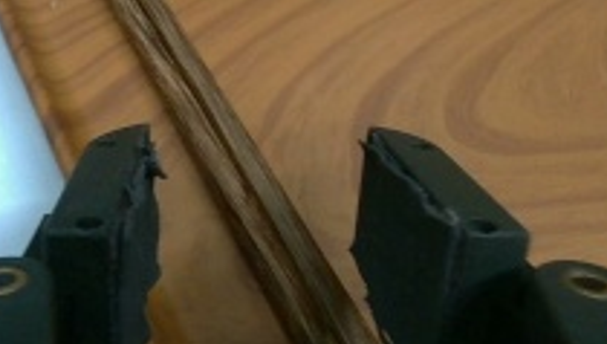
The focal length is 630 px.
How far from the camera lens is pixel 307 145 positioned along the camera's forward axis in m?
0.13

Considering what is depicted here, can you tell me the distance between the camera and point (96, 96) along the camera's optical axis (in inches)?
5.05

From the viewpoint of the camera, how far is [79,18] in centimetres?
13.8

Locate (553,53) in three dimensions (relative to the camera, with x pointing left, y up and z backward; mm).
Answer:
(-57, 28, -157)

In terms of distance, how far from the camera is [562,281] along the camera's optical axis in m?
0.07

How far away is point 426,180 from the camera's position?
0.278ft

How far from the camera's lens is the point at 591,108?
151 millimetres

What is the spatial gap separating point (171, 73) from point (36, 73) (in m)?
0.03

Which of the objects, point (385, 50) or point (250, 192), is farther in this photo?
point (385, 50)

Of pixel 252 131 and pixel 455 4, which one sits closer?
pixel 252 131

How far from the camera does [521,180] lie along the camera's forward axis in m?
0.14

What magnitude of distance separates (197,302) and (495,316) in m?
0.05

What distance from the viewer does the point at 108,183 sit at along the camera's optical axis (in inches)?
3.06

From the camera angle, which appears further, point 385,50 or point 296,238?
point 385,50

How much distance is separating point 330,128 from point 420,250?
0.187ft

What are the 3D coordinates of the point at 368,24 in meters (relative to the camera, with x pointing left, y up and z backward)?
(-0.015, 0.035, -0.152)

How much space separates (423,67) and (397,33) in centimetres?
1.1

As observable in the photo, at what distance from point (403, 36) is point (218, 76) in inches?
1.80

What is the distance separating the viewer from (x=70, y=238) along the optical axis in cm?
6.8

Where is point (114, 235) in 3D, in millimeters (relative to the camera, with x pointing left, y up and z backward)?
(22, -7, -69)

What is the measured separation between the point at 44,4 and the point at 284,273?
3.29 inches
